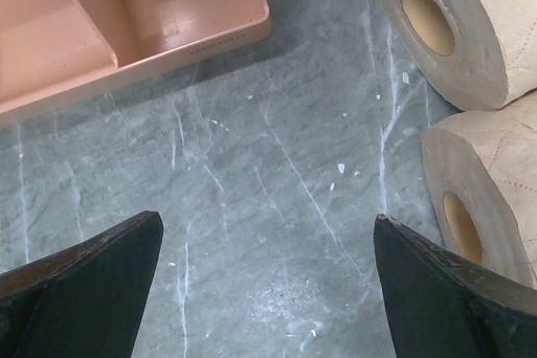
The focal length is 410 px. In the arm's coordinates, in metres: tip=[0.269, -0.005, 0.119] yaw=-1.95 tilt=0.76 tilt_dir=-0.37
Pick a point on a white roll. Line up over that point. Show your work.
White roll: at (494, 4)
Going straight down, the gripper lands at: (289, 184)
Gap right in the image ≈ 0.076 m
Gap up in the image ≈ 0.080 m
Image right, in the arm's axes = (cos(yaw), sin(yaw)) = (cos(-1.95), sin(-1.95)) = (-0.370, -0.929)
Image up, in the arm's axes = (-sin(yaw), cos(yaw)) = (0.929, -0.370)
Move = gap right × image right + gap up × image up = 0.076 × (-0.370, -0.929) + 0.080 × (0.929, -0.370) = (0.046, -0.100) m
Target = tip + move = (0.269, -0.005) + (0.046, -0.100) = (0.315, -0.105) m
Length of the move = √(0.046² + (-0.100)²) = 0.110 m
Lined up already (within 0.02 m)? 0.110 ≥ 0.02, so no
